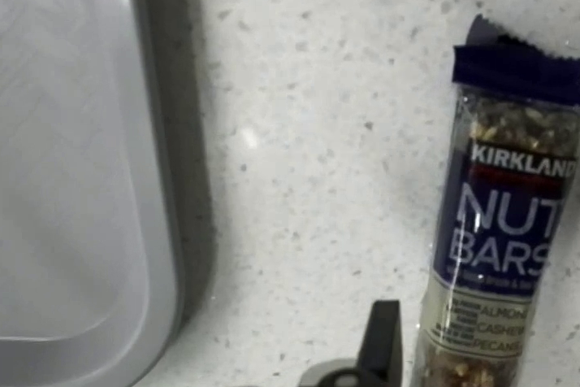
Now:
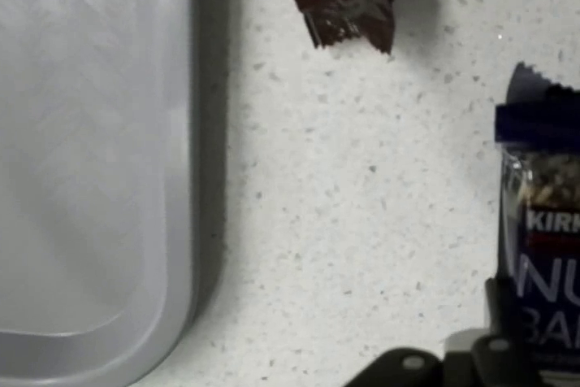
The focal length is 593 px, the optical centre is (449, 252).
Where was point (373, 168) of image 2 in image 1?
[369, 125]
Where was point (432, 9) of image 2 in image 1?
out of view
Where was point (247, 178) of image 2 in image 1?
[227, 149]
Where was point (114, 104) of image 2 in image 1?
[70, 75]
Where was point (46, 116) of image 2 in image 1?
[0, 96]
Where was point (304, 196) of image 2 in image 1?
[294, 165]
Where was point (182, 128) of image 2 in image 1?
[138, 92]
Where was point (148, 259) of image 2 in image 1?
[132, 250]
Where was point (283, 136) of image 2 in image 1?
[262, 95]
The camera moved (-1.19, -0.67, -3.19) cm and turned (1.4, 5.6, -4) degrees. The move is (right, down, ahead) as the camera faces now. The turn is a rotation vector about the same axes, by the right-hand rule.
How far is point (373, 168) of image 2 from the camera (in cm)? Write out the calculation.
In image 1: (369, 125)
Lens distortion: small
With the camera's turn undone = (369, 125) rotated by (-1.4, -5.6, 4) degrees = (318, 131)
Disparity in x = 318 - 373 = -55 px
Pixels from centre = 318 - 449 = -131 px
Depth = (focal length × move right - pixels from centre × move ahead) / disparity = (593 × (-1.19) - (-131) × (-3.19)) / (-55) = (-705.67 - 417.89) / (-55) = -1123.56 / (-55) = 20.4 cm
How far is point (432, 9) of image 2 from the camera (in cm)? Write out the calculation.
In image 1: out of view, so can't triangulate
Depth by eye ≈ 18.7 cm
